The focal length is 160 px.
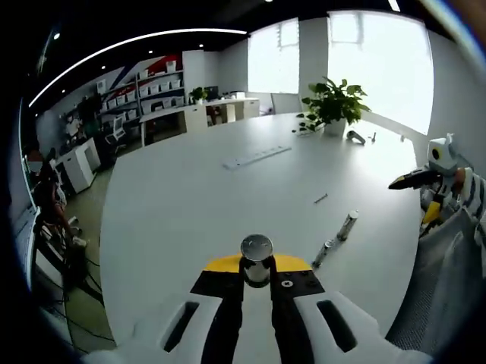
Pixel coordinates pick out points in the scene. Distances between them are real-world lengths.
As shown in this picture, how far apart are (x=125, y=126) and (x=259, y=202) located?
5059 millimetres

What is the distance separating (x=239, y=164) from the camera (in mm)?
537

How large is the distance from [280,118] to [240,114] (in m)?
2.251

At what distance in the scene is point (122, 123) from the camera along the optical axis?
3.177 metres

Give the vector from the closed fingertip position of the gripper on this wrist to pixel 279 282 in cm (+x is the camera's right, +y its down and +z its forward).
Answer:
(0.9, -0.8, -4.3)

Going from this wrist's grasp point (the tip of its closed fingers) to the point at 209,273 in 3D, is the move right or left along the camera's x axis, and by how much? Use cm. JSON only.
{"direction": "left", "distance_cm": 3.0}

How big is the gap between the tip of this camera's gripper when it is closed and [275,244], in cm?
17.6

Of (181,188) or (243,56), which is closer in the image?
(181,188)

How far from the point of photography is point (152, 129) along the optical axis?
3.853m

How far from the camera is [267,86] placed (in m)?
3.322

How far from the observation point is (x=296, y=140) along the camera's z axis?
74.3cm

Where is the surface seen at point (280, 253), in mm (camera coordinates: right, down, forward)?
(47, 119, 265)

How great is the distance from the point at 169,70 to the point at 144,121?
111.15 inches

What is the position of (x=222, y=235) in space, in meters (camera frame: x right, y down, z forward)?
(-0.062, 0.096, 0.298)

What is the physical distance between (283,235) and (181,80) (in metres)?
5.355

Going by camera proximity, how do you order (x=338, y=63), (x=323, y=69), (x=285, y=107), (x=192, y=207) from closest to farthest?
1. (x=192, y=207)
2. (x=285, y=107)
3. (x=338, y=63)
4. (x=323, y=69)

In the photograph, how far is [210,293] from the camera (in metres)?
0.064

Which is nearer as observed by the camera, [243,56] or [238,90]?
[243,56]

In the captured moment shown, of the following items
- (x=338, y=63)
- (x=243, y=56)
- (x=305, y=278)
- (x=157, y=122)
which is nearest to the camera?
(x=305, y=278)

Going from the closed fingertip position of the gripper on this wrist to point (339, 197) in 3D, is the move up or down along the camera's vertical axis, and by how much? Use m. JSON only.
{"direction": "up", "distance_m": 0.027}

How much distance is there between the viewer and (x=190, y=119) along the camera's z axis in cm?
249.3

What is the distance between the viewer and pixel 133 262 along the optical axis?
22.3 centimetres

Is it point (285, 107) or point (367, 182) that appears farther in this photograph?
point (285, 107)

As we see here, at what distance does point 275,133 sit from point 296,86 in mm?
2678

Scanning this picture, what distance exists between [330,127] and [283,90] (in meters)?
2.812

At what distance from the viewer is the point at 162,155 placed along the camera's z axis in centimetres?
63.7

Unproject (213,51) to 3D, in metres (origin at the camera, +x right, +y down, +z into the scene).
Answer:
(-1.365, -4.526, 3.918)
